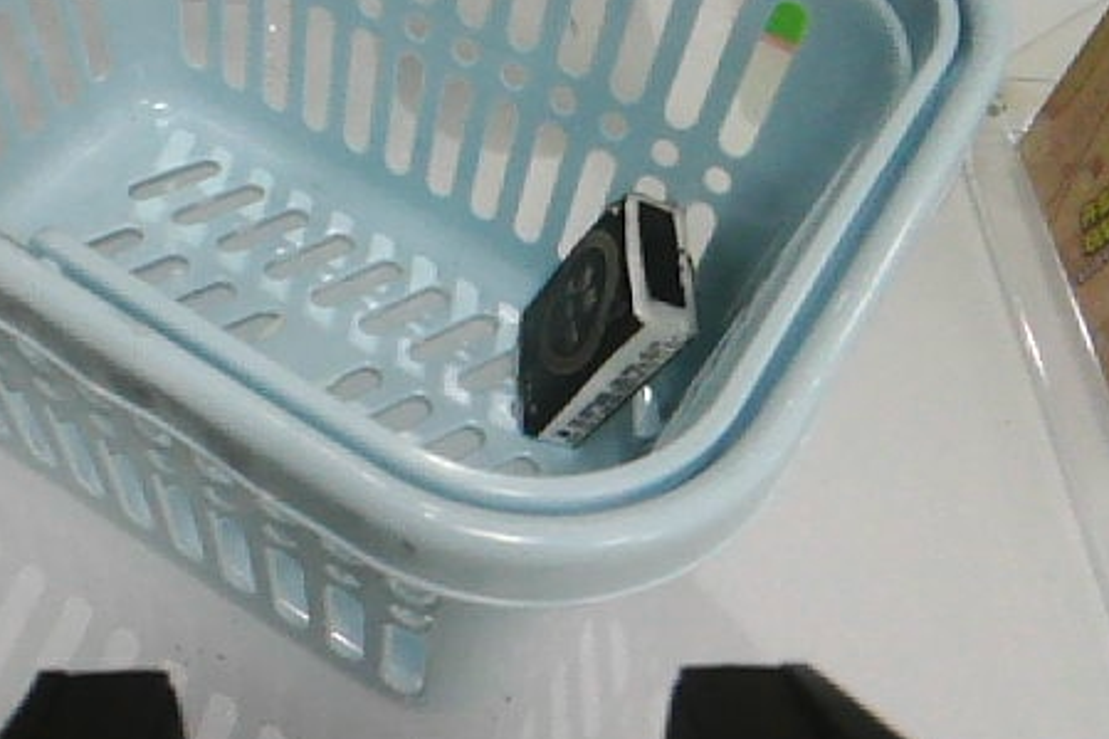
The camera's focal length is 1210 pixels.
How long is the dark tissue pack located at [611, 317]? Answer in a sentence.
Lengthwise, the dark tissue pack located at [611, 317] comes in at around 0.082 meters.
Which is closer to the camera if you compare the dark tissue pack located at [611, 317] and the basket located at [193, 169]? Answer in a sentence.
The dark tissue pack located at [611, 317] and the basket located at [193, 169] differ in depth, and the closer of them is the dark tissue pack.
